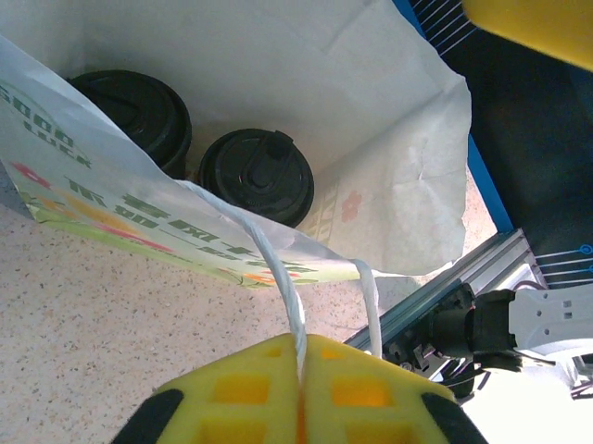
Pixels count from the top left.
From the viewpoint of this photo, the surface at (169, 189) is 5 inches away.
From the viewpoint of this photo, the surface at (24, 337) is 11 inches away.
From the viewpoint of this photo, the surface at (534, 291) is 14 inches away.
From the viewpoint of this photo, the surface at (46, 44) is 8 inches away.
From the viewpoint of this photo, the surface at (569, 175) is 23 inches away.
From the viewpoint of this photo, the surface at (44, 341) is 11 inches away.
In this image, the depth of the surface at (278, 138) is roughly 11 inches.
